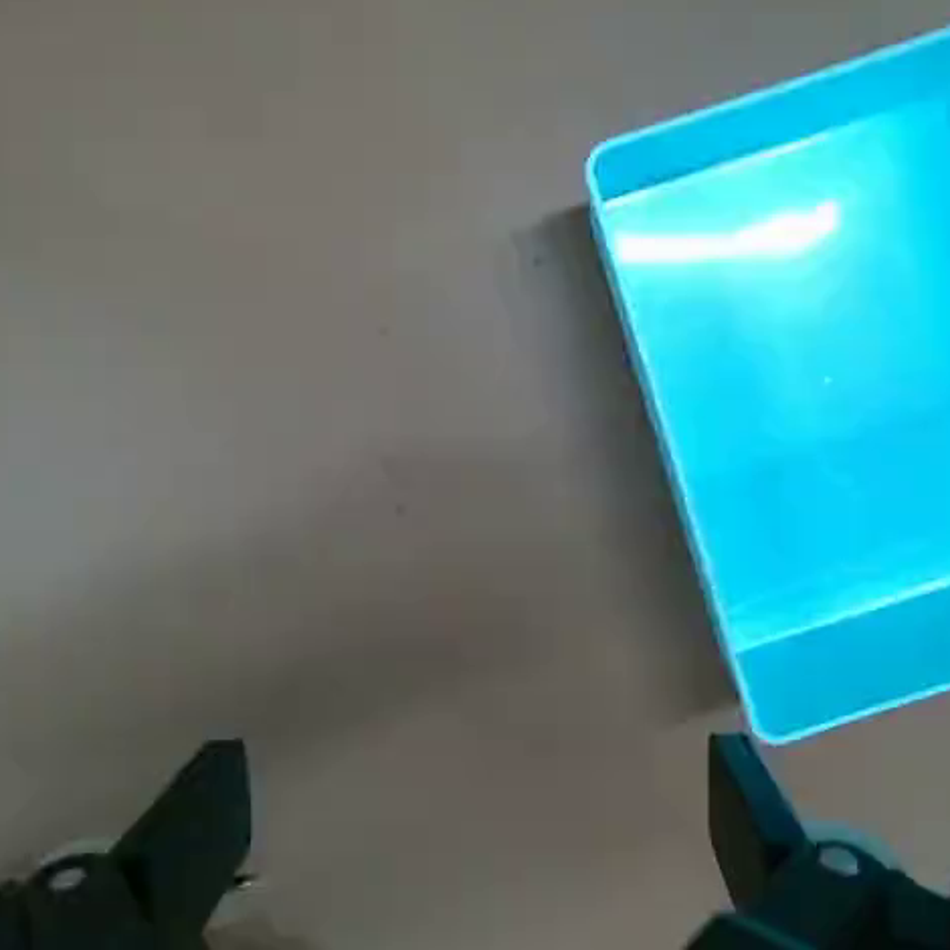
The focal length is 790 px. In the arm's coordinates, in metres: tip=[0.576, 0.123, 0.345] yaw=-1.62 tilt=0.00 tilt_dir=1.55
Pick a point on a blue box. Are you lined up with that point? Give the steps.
Blue box: pixel (880, 364)
Where the gripper would land: (519, 492)
Gap right in the image ≈ 0.223 m
Gap up in the image ≈ 0.078 m
Image right, in the arm's axes = (cos(yaw), sin(yaw)) = (cos(-1.62), sin(-1.62)) = (-0.049, -0.999)
Image up, in the arm's axes = (-sin(yaw), cos(yaw)) = (0.999, -0.049)
Move = gap right * image right + gap up * image up = 0.223 * (-0.049, -0.999) + 0.078 * (0.999, -0.049) = (0.067, -0.227) m
Target = tip + move = (0.576, 0.123) + (0.067, -0.227) = (0.643, -0.104) m
Distance to move = sqrt(0.067^2 + (-0.227)^2) = 0.237 m
Lined up (within 0.02 m)? 0.237 >= 0.02, so no
